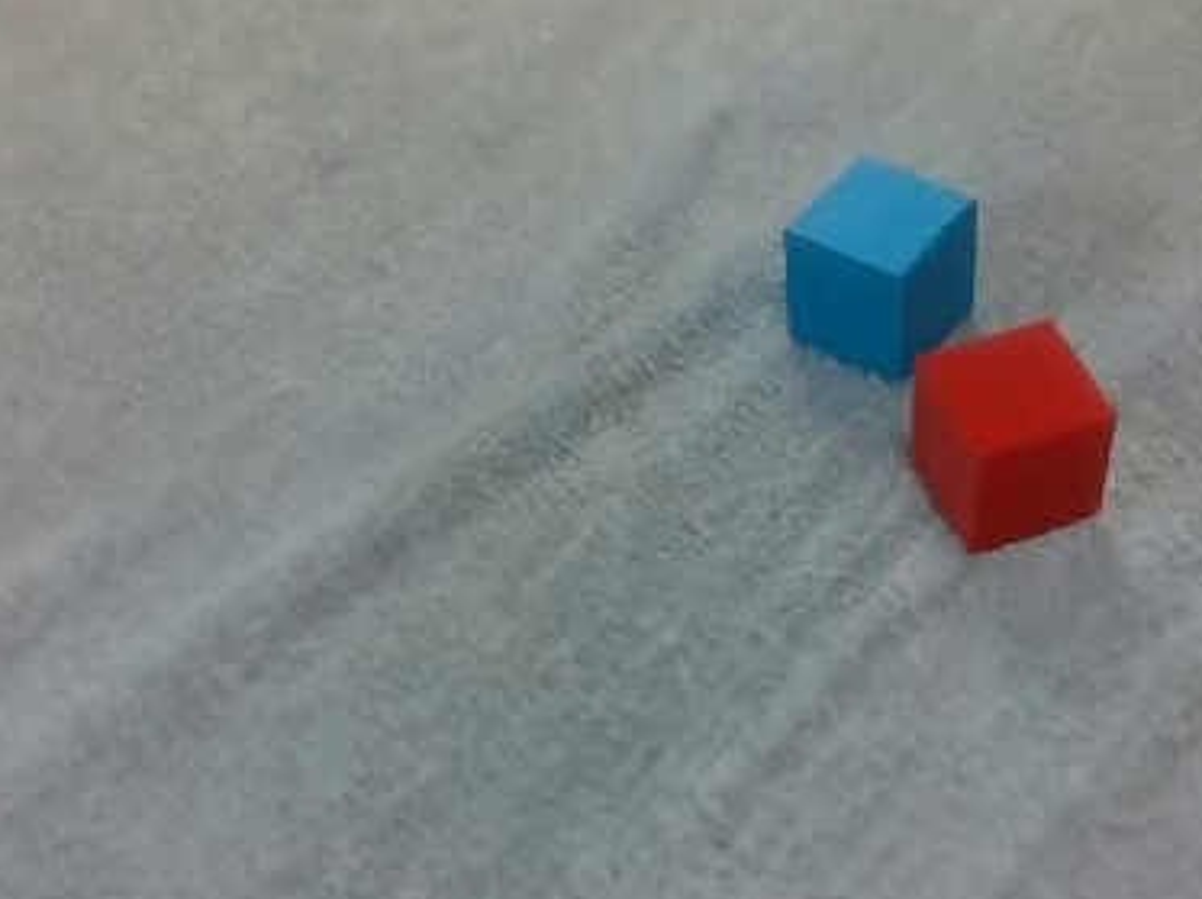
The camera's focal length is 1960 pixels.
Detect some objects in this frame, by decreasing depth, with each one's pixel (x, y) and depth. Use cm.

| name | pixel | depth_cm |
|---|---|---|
| blue cube | [881, 262] | 52.1 |
| red cube | [1013, 436] | 48.1 |

